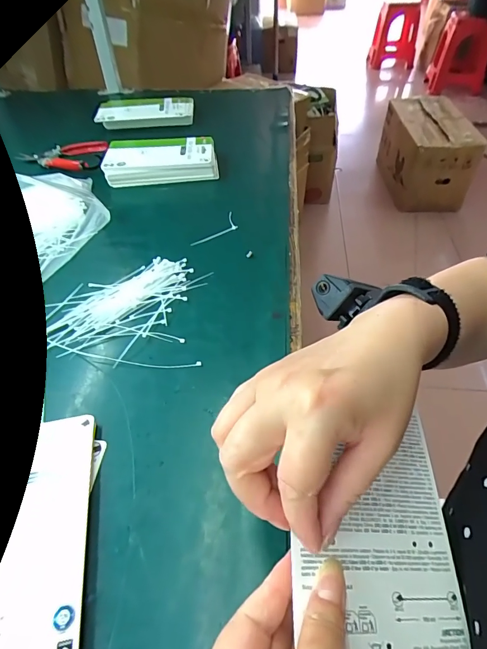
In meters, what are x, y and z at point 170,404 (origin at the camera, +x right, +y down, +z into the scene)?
(-0.070, 0.076, 0.359)

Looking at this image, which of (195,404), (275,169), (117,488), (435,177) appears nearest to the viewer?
(117,488)

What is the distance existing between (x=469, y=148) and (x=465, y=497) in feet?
6.09

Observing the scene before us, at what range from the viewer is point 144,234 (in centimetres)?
53.9

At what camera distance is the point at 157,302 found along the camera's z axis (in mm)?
439

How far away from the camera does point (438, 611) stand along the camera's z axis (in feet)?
0.66

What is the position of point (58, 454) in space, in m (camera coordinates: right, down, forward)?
(-0.158, 0.111, 0.322)

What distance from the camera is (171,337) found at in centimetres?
41.0

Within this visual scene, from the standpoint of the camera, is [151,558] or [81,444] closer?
[151,558]

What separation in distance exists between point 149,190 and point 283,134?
0.982ft

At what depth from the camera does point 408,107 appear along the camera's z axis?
1906 mm

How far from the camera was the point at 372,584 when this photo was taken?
0.652 feet

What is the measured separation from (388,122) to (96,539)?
2.22m

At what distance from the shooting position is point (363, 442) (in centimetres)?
18.9

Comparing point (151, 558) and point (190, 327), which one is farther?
point (190, 327)

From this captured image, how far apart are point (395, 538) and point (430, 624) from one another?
0.135 ft

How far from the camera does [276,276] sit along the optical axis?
47.3 cm

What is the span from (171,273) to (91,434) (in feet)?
0.70

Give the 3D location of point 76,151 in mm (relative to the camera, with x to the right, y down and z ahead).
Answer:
(-314, -326, 707)

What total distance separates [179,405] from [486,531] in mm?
248

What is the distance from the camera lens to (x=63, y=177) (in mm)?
553

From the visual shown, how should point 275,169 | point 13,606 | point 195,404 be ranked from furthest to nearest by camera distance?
1. point 275,169
2. point 195,404
3. point 13,606
